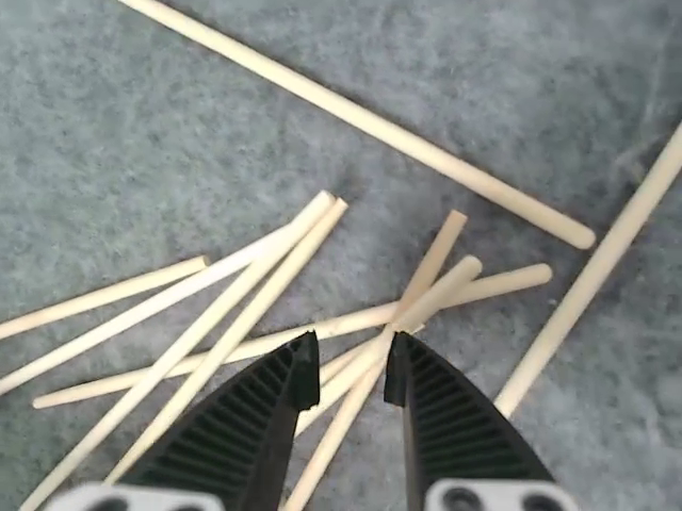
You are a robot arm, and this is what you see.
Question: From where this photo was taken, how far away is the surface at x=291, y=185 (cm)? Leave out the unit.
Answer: 19.0

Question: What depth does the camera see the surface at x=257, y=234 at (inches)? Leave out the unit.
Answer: 7.7

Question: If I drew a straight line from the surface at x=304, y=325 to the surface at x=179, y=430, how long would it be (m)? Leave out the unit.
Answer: 0.102

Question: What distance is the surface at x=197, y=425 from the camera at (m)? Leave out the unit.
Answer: 0.093

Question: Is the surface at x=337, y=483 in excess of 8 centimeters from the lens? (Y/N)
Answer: Y.

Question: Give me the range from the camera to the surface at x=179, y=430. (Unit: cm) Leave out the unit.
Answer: 9.2

